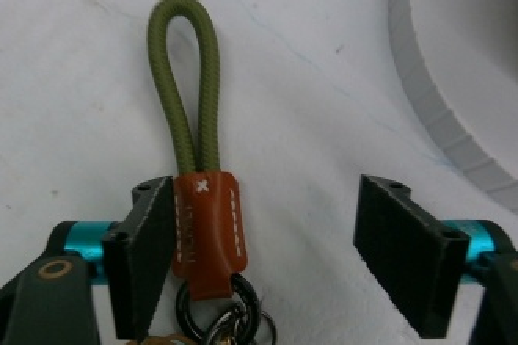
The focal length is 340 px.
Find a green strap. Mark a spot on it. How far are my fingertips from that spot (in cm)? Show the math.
Where the fingertips would meet: pixel (257, 207), depth ≈ 11.2 cm
Green strap: pixel (200, 19), depth ≈ 12.2 cm
Forward = object depth − fingertip depth = 12.2 − 11.2 = 1.0 cm
Right of the fingertips ≈ -2.0 cm
Down from the fingertips ≈ -6.7 cm
Distance = √(forward² + right² + down²) = √(1.0² + (-2.0)² + (-6.7)²) = 7.1 cm
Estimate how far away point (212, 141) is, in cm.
11.8
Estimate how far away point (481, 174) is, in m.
0.12
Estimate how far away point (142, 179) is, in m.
0.12
